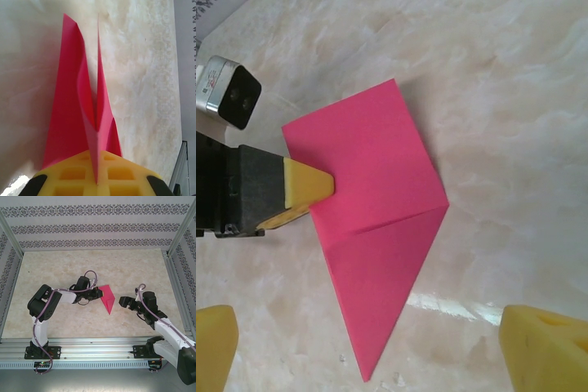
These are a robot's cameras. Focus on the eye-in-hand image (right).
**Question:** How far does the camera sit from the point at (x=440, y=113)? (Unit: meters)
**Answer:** About 0.244 m.

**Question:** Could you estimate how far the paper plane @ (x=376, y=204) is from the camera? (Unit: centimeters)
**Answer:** Roughly 22.2 cm.

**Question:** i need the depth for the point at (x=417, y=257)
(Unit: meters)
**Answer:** It's about 0.213 m away.

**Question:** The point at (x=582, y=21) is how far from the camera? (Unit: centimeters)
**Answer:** I'd say 20.5 cm.

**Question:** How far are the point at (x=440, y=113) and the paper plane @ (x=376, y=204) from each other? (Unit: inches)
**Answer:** Roughly 3.4 in.

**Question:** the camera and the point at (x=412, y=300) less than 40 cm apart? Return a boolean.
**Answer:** True

